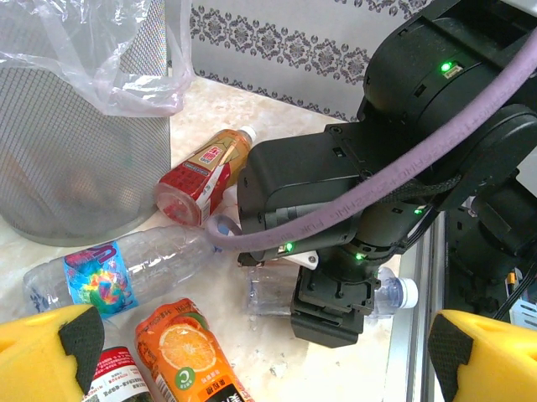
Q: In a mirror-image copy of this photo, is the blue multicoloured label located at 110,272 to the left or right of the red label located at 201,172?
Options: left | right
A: right
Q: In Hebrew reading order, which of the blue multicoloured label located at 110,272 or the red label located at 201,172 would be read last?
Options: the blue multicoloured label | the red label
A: the blue multicoloured label
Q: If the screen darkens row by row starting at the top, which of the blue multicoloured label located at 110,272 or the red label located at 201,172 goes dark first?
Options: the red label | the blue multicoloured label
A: the red label
